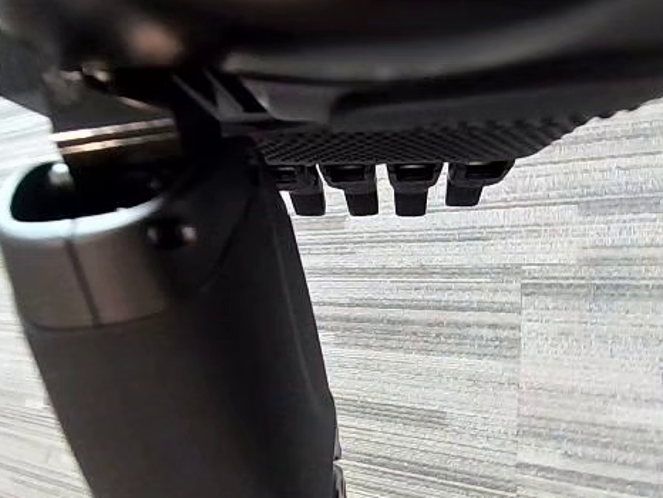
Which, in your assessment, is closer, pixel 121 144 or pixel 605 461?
pixel 121 144

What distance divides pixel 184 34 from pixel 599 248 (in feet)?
2.020

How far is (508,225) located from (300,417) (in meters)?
0.600

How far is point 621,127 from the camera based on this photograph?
1.820ft

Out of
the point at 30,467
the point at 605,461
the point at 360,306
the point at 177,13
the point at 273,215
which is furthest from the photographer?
the point at 30,467

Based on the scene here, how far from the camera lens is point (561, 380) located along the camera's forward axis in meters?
0.533

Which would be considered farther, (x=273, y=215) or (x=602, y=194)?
(x=602, y=194)

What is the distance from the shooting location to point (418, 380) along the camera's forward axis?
2.024 ft

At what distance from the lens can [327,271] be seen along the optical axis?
2.352 feet

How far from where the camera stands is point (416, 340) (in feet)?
2.067

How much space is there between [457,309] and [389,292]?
108mm

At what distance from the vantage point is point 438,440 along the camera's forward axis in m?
0.589

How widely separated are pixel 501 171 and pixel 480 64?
0.067 metres

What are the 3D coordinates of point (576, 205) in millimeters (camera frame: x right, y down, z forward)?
(333, -59, 562)

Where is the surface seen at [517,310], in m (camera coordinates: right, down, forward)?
(0.258, 0.086, 0.573)

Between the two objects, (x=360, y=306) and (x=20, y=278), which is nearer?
(x=20, y=278)

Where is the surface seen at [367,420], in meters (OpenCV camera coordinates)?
(0.057, 0.263, 0.641)

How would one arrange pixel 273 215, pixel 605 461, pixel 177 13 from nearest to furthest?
1. pixel 177 13
2. pixel 273 215
3. pixel 605 461

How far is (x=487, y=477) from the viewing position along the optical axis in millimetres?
553

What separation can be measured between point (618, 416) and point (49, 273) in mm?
629

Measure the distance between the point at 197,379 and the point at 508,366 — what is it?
595 millimetres

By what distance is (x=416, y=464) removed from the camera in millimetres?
598

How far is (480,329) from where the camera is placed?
0.591 meters
